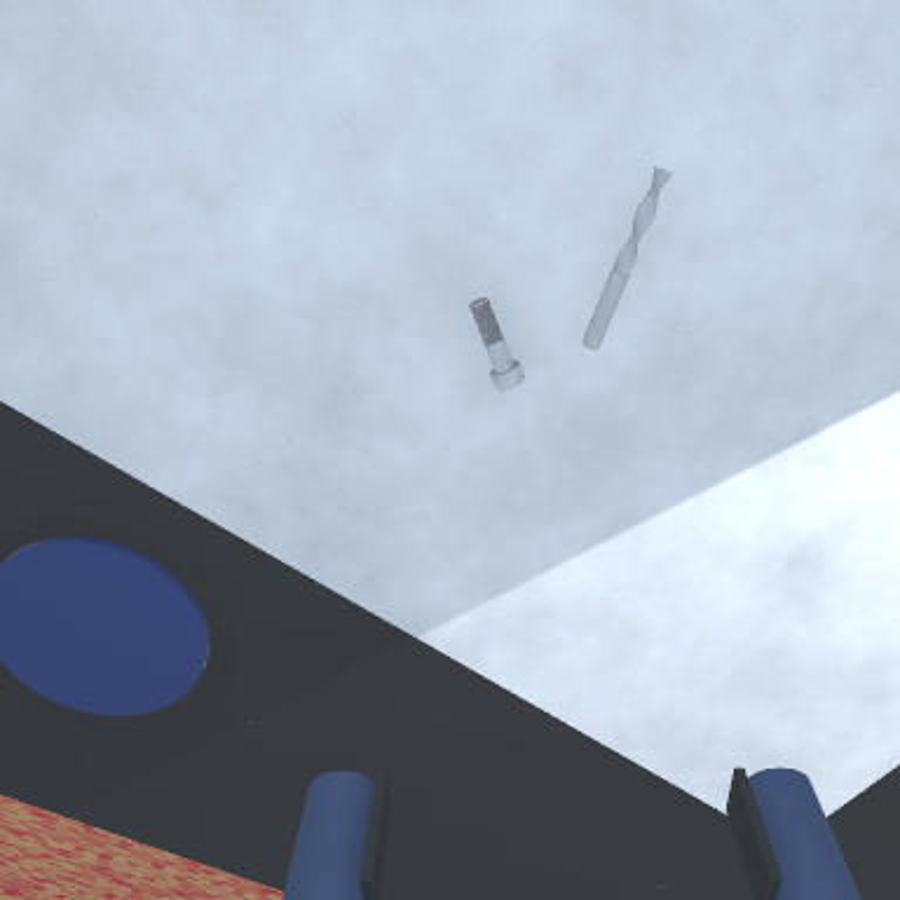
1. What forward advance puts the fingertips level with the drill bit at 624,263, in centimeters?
19.6 centimeters ahead.
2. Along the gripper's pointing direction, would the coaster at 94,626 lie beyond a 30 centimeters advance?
No.
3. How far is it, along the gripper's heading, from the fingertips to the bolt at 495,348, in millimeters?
About 190 millimeters along the axis.
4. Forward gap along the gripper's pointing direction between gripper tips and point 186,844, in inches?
7.5 inches or so.
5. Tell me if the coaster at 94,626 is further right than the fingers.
No.
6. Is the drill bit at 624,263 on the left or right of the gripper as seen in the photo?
Should be right.
